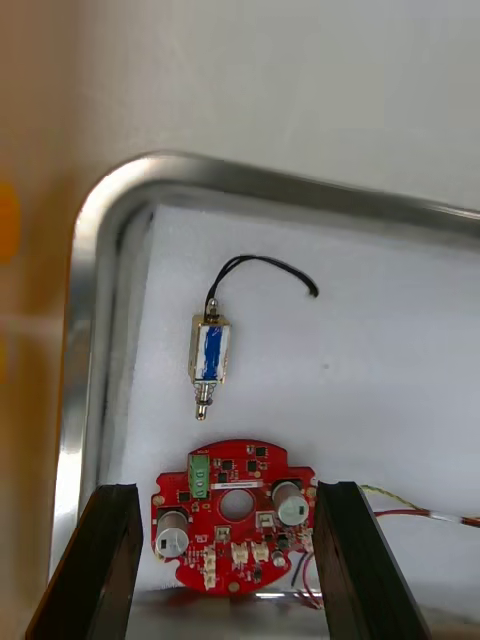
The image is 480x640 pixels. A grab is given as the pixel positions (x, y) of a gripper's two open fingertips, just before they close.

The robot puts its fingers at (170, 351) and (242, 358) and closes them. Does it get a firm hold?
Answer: Yes

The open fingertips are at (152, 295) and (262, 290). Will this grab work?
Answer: No

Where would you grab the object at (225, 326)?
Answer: [[165, 360], [244, 368]]

